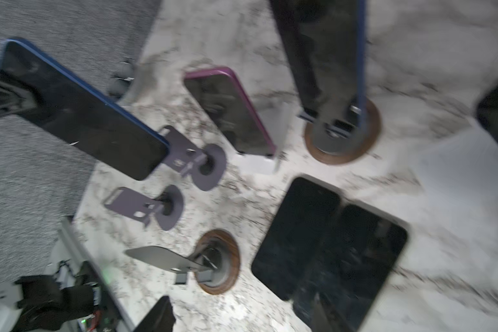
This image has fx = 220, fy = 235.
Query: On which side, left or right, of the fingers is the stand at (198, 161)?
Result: left
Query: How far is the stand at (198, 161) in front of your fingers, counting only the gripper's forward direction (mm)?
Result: 273
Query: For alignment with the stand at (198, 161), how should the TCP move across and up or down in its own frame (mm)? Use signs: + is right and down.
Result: -55, 39
